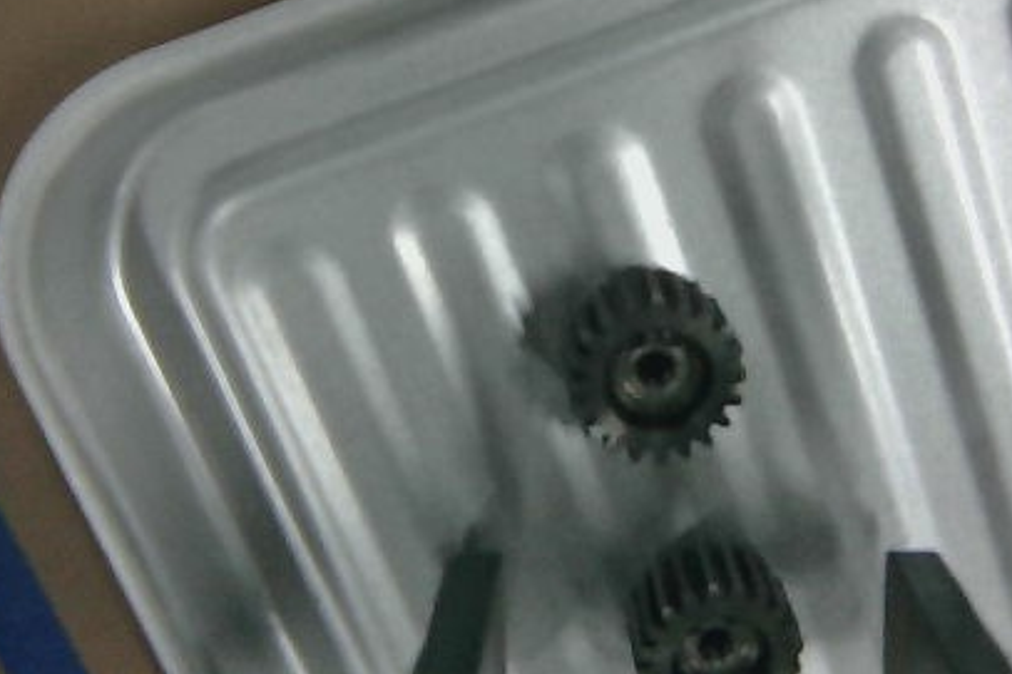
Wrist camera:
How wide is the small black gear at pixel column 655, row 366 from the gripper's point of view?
2 centimeters
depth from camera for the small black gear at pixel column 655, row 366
14 centimeters
